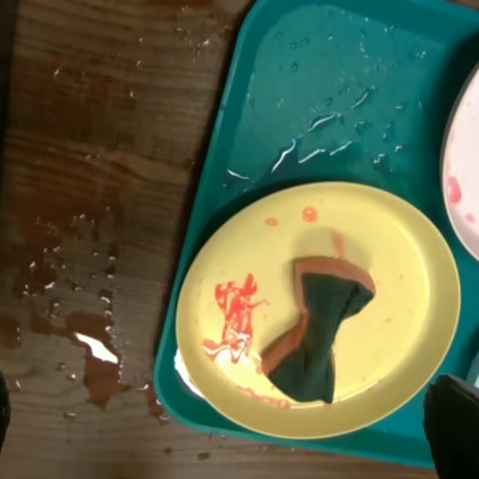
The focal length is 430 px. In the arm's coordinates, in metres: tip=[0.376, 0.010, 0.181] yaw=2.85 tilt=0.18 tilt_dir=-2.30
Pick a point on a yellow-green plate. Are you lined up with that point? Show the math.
Yellow-green plate: at (377, 240)
Spot straight below the gripper: (195, 211)
Error right in the image ≈ 0.119 m
Error up in the image ≈ -0.021 m
Image right, in the arm's axes = (cos(yaw), sin(yaw)) = (cos(2.85), sin(2.85)) = (-0.958, 0.287)
Image up, in the arm's axes = (-sin(yaw), cos(yaw)) = (-0.287, -0.958)
Move = error right × image right + error up × image up = 0.119 × (-0.958, 0.287) + (-0.021) × (-0.287, -0.958) = (-0.108, 0.054) m
New position = tip + move = (0.376, 0.010) + (-0.108, 0.054) = (0.268, 0.064) m
Length of the move = √((-0.108)² + 0.054²) = 0.121 m
Lined up (within 0.02 m)? 0.121 ≥ 0.02, so no
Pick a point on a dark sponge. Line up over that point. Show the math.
Dark sponge: at (317, 334)
Spot straight below the gripper: (195, 211)
Error right in the image ≈ 0.076 m
Error up in the image ≈ -0.075 m
Image right, in the arm's axes = (cos(yaw), sin(yaw)) = (cos(2.85), sin(2.85)) = (-0.958, 0.287)
Image up, in the arm's axes = (-sin(yaw), cos(yaw)) = (-0.287, -0.958)
Move = error right × image right + error up × image up = 0.076 × (-0.958, 0.287) + (-0.075) × (-0.287, -0.958) = (-0.051, 0.094) m
New position = tip + move = (0.376, 0.010) + (-0.051, 0.094) = (0.325, 0.104) m
Length of the move = √((-0.051)² + 0.094²) = 0.107 m
Lined up to begin with (within 0.02 m)? 0.107 ≥ 0.02, so no
